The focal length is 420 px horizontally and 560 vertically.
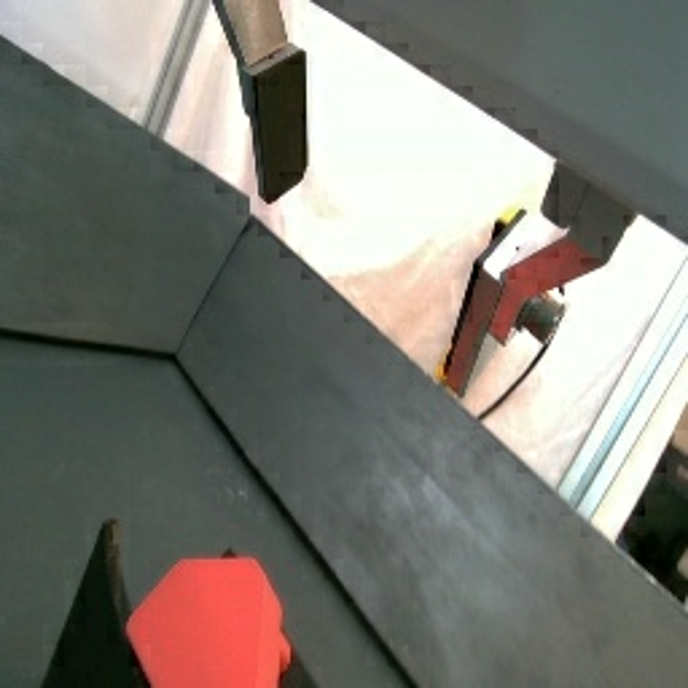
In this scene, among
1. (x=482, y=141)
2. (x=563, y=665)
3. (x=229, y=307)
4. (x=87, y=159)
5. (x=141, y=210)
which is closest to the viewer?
(x=563, y=665)

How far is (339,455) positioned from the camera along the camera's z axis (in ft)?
1.43

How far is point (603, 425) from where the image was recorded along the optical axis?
0.46 m

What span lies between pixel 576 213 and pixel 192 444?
1.269 ft

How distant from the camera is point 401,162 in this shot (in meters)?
0.65

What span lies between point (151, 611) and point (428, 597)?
0.869 feet

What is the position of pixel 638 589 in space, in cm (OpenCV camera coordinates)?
(26.7, 16.1, 36.9)

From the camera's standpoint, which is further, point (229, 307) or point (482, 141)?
point (482, 141)

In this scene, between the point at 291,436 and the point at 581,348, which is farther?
the point at 581,348

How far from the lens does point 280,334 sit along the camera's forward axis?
523mm

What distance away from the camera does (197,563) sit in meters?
0.17

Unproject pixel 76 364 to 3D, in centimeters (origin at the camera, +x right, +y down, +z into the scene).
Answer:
(-24.7, 1.2, 39.7)

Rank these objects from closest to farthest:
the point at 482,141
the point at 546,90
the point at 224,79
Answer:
the point at 546,90 → the point at 482,141 → the point at 224,79

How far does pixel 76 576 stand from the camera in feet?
0.81

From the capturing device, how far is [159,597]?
16.9 centimetres

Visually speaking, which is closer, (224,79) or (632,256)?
(632,256)

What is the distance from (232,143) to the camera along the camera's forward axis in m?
0.83

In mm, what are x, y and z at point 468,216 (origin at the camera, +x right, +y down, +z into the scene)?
(186, -137, 587)

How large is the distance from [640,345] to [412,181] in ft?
1.11

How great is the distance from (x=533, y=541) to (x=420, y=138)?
1.487ft

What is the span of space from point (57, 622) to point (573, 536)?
0.41 meters

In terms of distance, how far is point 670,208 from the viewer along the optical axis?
0.199 feet

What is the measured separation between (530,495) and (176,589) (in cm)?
35.5
